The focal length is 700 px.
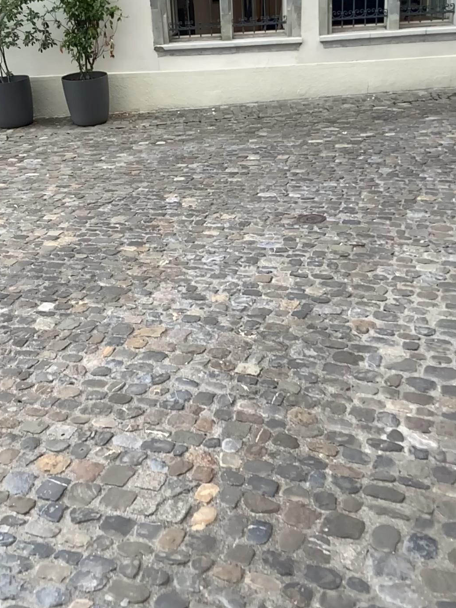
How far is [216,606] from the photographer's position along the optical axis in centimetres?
188

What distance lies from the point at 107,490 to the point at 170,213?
2.75 m

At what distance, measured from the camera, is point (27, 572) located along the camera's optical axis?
2.00 m

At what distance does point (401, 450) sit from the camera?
244 centimetres

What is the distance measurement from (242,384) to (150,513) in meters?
0.77

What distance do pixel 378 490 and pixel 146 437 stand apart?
0.82m

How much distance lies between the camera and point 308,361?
2952 millimetres

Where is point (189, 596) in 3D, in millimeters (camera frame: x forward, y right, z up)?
(1904, -102, -766)

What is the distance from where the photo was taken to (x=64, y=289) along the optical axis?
3.76 m

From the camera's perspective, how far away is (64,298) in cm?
365

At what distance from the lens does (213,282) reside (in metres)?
3.69

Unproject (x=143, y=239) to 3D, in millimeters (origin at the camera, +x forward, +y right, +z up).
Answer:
(4350, -528, 403)

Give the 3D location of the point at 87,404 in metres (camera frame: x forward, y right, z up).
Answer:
(2.76, -0.55, -0.39)

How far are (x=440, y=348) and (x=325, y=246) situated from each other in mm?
1199

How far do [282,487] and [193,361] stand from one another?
852 mm

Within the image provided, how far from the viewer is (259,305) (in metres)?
3.42

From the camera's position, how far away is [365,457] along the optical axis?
241cm
